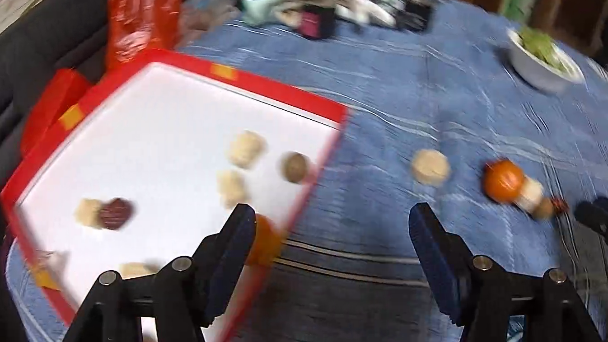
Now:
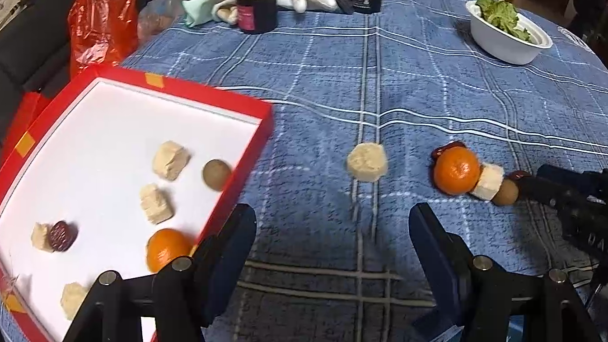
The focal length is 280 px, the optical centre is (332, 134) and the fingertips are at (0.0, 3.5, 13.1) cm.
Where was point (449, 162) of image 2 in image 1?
[498, 175]
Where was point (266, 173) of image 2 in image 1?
[339, 170]
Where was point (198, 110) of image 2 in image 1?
[269, 105]
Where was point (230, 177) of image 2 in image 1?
[308, 171]
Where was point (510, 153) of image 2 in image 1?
[544, 174]
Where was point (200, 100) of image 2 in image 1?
[273, 97]
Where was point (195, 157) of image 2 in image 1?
[271, 149]
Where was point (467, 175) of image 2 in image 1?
[513, 187]
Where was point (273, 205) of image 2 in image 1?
[347, 199]
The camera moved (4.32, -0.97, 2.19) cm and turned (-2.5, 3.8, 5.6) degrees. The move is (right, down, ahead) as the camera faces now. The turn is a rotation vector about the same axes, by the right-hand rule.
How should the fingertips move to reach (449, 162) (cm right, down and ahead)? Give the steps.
In image 1: (498, 175)
Lens distortion: too large to triangulate
Depth by eye ≈ 18.6 cm
Right of the camera ≈ 8.4 cm
Down from the camera ≈ 2.0 cm
From the fingertips = (right, down, depth) − fingertips = (8.4, 2.0, 18.6) − (0.0, 3.5, 13.1) = (8.4, -1.5, 5.5) cm
Between the fingers? no
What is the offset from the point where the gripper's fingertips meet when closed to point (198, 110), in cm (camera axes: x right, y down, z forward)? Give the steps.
In image 1: (269, 105)
Lens distortion: too large to triangulate
Depth by eye ≈ 24.0 cm
Right of the camera ≈ -12.5 cm
Down from the camera ≈ -2.3 cm
From the fingertips = (right, down, depth) − fingertips = (-12.5, -2.3, 24.0) − (0.0, 3.5, 13.1) = (-12.5, -5.8, 10.9) cm
Between the fingers? no
